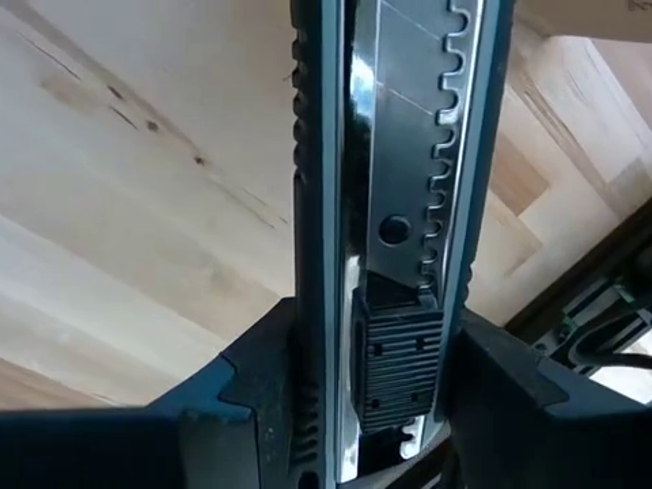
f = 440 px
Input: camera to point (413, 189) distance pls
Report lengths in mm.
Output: About 69 millimetres.
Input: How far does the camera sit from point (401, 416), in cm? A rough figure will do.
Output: About 8 centimetres.
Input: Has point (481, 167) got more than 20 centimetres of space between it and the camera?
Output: No.
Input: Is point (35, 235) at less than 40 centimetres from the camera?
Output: Yes.
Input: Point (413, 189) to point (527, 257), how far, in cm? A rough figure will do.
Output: About 24 centimetres.
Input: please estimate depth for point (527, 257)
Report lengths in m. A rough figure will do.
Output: About 0.28 metres.
